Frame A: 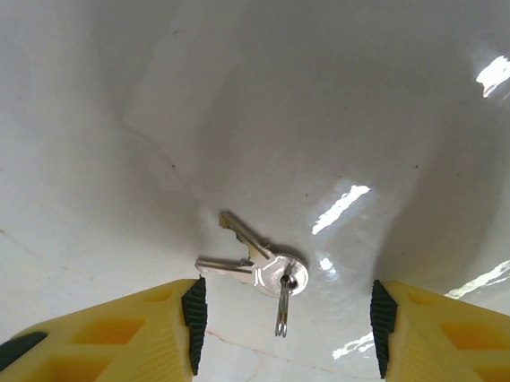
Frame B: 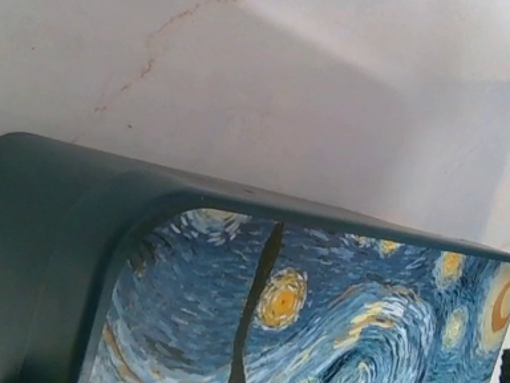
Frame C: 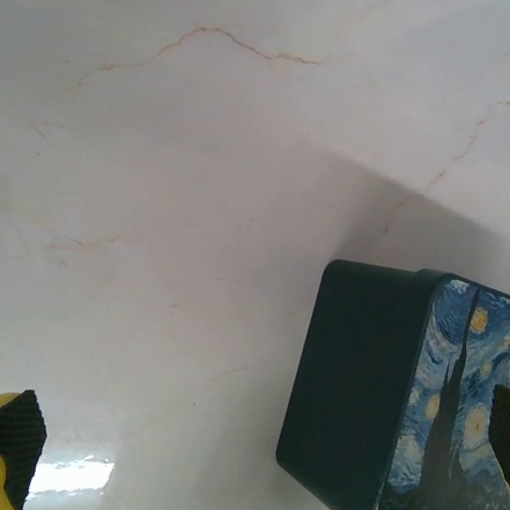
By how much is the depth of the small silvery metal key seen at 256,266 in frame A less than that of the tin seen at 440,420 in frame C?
11.0 centimetres.
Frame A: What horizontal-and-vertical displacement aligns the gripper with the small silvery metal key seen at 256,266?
Left 0.9 centimetres, up 0.4 centimetres.
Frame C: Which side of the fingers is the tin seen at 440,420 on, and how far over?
Right 8.3 centimetres.
